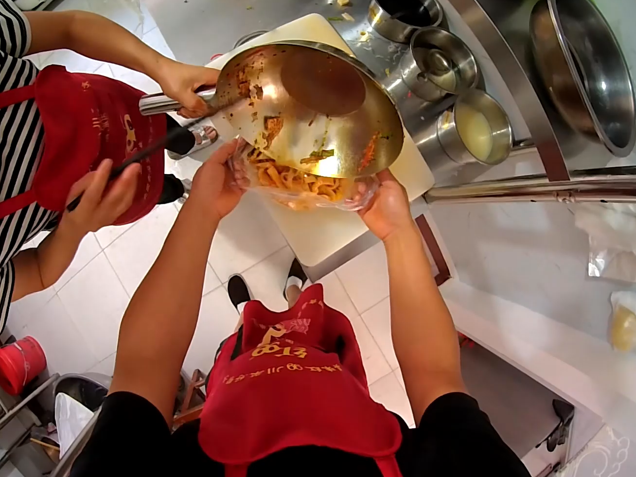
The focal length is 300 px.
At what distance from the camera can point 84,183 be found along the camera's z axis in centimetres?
25.1

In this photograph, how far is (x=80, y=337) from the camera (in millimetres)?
1340

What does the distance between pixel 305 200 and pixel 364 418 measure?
0.35 m

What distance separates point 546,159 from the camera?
0.26 metres

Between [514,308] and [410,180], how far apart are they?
0.71m

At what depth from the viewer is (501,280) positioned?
37.79 inches

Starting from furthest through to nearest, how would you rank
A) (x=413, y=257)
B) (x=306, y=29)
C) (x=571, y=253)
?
(x=571, y=253) > (x=306, y=29) > (x=413, y=257)

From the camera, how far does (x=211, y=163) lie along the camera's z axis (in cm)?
41.8

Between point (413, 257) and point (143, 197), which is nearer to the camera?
point (413, 257)

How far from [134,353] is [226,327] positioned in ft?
3.68

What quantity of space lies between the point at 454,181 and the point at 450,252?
0.72m

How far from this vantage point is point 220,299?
1380mm

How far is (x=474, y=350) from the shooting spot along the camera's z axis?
1176mm

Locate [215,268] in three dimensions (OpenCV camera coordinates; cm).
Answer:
(-49.1, 14.3, 137.7)

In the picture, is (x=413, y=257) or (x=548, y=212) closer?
(x=413, y=257)

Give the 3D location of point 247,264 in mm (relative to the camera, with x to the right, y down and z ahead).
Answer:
(-330, 122, 1364)

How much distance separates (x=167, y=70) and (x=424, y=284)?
462 millimetres

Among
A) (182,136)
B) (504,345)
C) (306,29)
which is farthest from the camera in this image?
(182,136)

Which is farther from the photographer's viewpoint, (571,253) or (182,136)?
(182,136)

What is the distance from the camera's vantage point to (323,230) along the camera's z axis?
611 millimetres

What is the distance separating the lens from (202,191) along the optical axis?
398 millimetres

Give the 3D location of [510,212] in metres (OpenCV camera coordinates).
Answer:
(0.605, -0.087, 0.798)

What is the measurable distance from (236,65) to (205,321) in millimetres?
1296
